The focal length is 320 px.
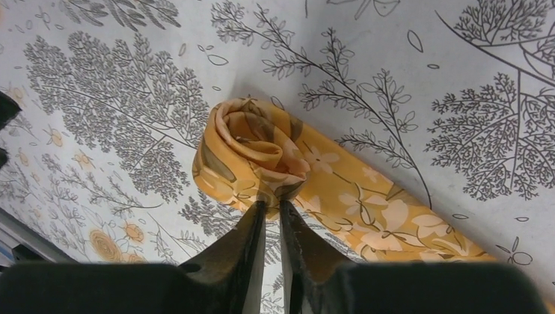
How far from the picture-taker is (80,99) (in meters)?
0.213

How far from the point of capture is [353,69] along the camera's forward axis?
13.2 cm

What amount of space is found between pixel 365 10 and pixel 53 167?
0.886ft

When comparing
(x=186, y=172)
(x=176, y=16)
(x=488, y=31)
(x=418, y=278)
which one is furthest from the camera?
(x=186, y=172)

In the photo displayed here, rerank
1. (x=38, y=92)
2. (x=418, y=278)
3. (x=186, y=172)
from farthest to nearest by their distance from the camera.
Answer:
(x=38, y=92)
(x=186, y=172)
(x=418, y=278)

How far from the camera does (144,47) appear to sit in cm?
17.3

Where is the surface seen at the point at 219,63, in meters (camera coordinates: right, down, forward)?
(-0.028, -0.045, 0.157)

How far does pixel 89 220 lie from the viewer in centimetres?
27.6

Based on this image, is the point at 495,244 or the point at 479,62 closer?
the point at 479,62

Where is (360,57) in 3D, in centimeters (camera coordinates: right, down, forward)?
(3.2, -3.9, 12.9)

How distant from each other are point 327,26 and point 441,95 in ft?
0.167

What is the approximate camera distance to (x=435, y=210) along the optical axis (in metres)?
0.141

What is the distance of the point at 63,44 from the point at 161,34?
0.264ft

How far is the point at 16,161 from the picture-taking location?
11.42 inches

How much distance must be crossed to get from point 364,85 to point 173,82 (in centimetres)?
10.1

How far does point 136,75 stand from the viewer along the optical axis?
0.183 meters

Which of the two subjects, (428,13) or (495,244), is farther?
(495,244)

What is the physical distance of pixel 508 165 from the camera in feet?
0.399

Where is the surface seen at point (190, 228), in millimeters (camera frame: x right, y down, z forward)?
(-60, 49, 220)

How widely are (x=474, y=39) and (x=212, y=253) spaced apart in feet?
0.360

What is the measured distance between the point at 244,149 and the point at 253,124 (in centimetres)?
1.5

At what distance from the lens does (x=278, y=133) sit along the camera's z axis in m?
0.138

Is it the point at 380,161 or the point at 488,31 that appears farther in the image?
the point at 380,161
